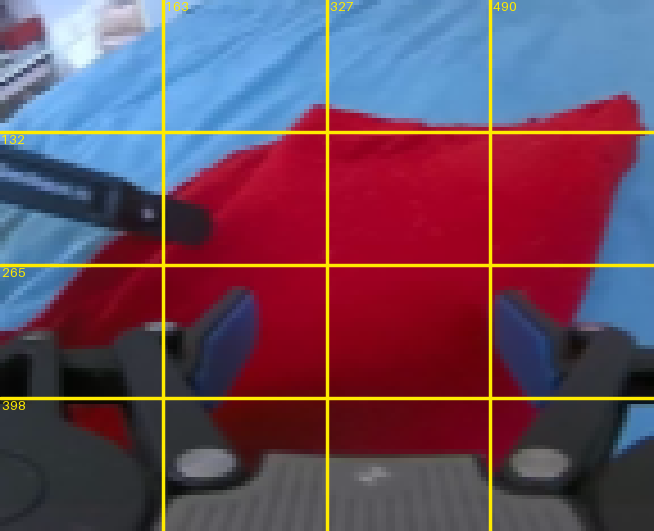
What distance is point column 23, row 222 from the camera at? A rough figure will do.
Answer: Approximately 0.37 m
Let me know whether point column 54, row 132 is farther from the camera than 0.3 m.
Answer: Yes
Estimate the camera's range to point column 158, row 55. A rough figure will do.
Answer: Approximately 0.60 m
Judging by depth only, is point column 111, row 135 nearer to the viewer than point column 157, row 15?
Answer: Yes
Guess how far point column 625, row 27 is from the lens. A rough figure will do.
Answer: Approximately 0.42 m
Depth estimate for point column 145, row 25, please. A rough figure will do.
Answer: Approximately 0.90 m
